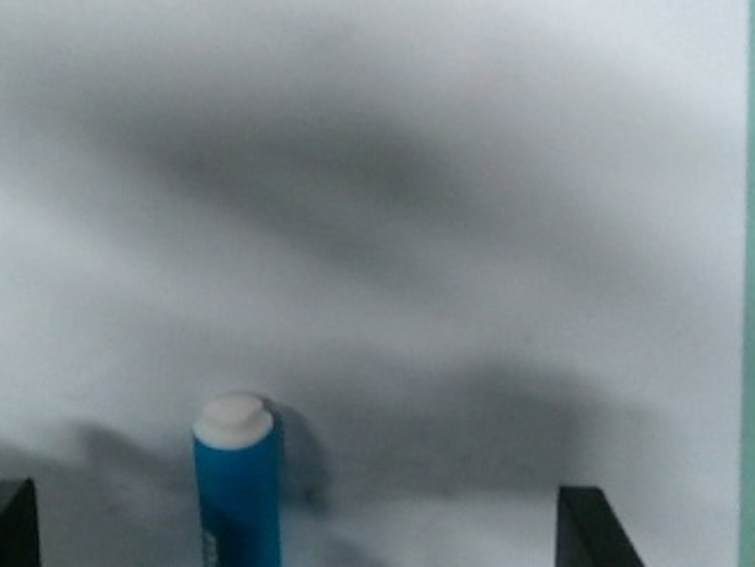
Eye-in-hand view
Fingertips to the marker: how far? No need to be exact.

2 centimetres.

